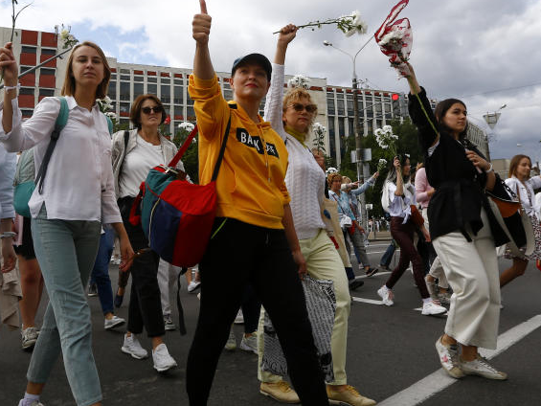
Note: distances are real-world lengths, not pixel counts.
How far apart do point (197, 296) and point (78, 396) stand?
4902mm

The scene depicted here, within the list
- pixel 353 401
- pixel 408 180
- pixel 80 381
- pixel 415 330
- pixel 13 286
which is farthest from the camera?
pixel 408 180

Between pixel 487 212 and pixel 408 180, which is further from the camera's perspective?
pixel 408 180

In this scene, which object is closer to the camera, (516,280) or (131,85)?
(516,280)

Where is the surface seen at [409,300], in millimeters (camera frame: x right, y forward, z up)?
(1816, 7020, -1275)

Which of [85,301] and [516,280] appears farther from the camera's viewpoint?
[516,280]

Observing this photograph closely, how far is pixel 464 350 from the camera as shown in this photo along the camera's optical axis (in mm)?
3773

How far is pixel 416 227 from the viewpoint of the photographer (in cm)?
722

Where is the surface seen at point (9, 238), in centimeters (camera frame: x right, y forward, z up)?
(-157, 289, -22)

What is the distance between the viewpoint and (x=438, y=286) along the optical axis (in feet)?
22.4

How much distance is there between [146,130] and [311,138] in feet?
5.05

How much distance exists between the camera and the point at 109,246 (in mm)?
5444

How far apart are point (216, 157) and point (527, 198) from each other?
20.8 feet

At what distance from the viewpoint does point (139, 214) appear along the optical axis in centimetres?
280

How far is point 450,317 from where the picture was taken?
12.5 feet

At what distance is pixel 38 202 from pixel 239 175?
3.47 feet

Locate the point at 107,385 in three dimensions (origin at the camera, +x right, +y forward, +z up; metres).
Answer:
(-1.10, 3.35, -1.22)

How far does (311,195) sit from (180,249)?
4.44ft

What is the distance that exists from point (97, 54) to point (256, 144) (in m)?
1.12

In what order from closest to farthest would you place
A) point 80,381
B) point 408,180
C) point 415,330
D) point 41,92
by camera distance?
point 80,381
point 415,330
point 408,180
point 41,92

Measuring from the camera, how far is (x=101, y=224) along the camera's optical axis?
9.38 ft

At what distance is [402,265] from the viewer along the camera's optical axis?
22.3ft

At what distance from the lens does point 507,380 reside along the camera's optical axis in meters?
3.71
